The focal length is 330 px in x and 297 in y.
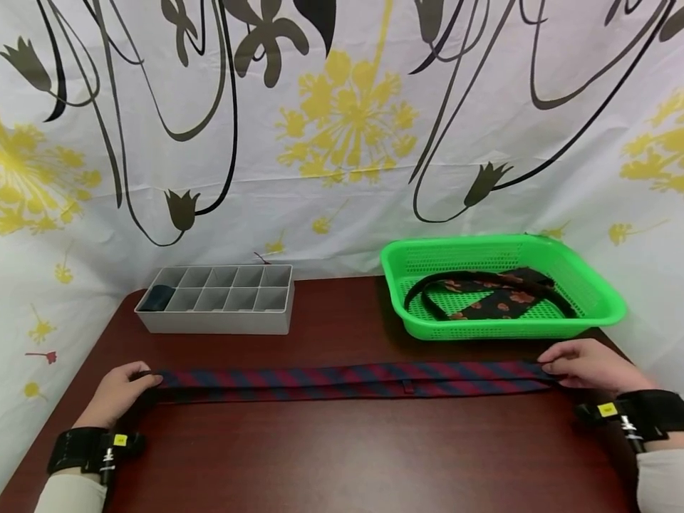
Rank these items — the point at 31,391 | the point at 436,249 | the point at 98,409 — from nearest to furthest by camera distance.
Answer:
the point at 98,409, the point at 31,391, the point at 436,249

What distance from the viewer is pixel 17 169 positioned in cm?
45.8

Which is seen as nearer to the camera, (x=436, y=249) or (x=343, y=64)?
(x=343, y=64)

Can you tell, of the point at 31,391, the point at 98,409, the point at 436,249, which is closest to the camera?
the point at 98,409

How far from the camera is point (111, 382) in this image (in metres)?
0.487

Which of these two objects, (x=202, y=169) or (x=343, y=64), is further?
(x=202, y=169)

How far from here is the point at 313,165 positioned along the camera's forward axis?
60.9 centimetres

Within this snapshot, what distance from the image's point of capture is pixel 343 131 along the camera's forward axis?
0.579 metres

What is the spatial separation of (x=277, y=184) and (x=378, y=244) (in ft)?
0.900

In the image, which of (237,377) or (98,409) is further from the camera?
(237,377)

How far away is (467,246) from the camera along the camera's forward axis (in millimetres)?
784

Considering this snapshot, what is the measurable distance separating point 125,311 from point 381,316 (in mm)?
579

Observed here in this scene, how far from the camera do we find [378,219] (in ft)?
2.357

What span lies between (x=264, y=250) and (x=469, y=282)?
0.457 m

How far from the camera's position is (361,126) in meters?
0.581

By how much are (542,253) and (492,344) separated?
272 mm

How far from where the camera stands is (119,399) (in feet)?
1.538

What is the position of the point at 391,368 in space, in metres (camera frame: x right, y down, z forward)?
(0.083, 0.216, 0.596)

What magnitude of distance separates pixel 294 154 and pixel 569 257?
586mm

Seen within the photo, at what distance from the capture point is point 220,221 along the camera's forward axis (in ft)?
2.195

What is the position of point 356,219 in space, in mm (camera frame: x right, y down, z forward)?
(28, -86, 708)

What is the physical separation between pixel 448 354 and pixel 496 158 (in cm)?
40.1

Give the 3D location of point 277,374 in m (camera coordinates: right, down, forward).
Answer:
(-0.114, 0.232, 0.580)
